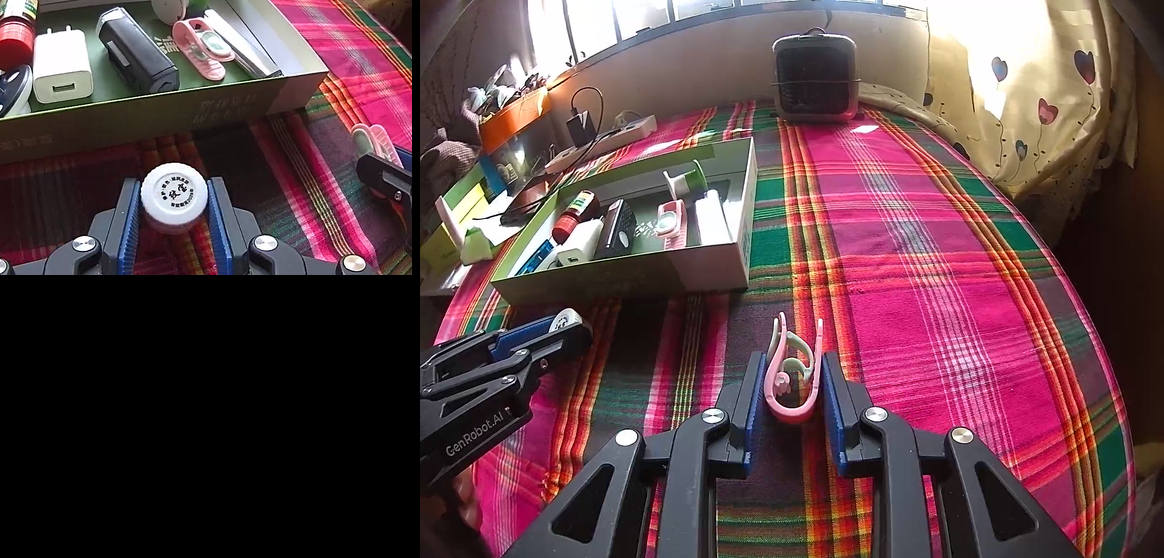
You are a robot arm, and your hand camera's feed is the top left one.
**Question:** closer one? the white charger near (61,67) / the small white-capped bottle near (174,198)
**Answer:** The small white-capped bottle.

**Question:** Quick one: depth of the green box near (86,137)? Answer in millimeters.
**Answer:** Roughly 134 mm.

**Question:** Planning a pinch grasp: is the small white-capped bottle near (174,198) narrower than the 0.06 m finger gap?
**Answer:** Yes.

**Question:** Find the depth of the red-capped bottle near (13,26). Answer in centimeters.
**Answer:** Roughly 15 cm.

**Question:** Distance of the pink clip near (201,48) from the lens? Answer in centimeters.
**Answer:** Roughly 18 cm.

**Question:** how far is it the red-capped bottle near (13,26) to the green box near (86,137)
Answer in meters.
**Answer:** Roughly 0.08 m.

